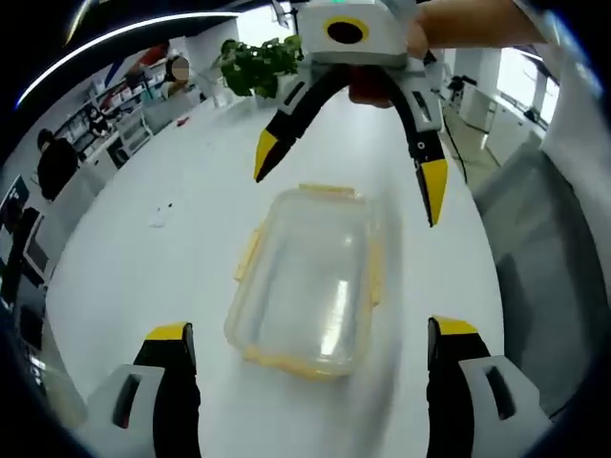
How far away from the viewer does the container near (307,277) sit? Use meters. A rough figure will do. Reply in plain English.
The distance between the lens and the container near (307,277) is 0.24 meters.

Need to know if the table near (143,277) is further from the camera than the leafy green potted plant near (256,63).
No

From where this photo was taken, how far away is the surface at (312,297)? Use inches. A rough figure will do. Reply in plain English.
From the lens, the surface at (312,297) is about 9 inches away.

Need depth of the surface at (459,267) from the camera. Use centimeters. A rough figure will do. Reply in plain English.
The distance between the lens and the surface at (459,267) is 22 centimeters.

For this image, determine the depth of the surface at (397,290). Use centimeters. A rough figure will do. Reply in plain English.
The camera sees the surface at (397,290) at a depth of 21 centimeters.

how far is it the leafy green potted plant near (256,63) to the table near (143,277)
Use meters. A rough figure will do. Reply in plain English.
The distance of the leafy green potted plant near (256,63) from the table near (143,277) is about 0.66 meters.

